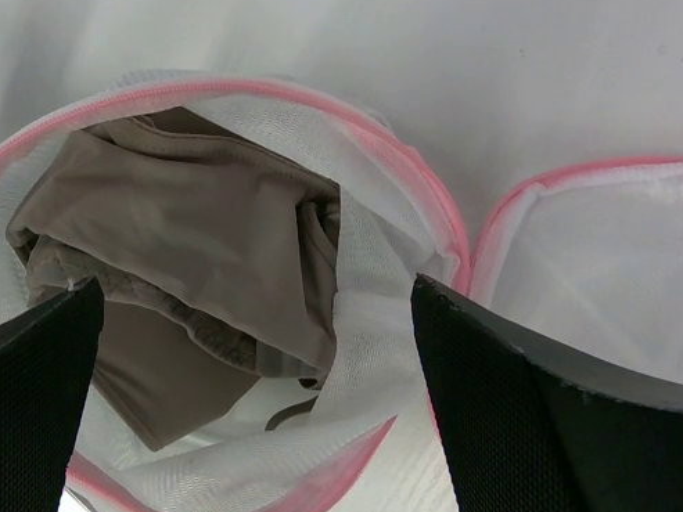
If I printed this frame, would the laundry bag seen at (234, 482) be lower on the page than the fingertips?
yes
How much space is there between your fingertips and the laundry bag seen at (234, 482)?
2.7 inches
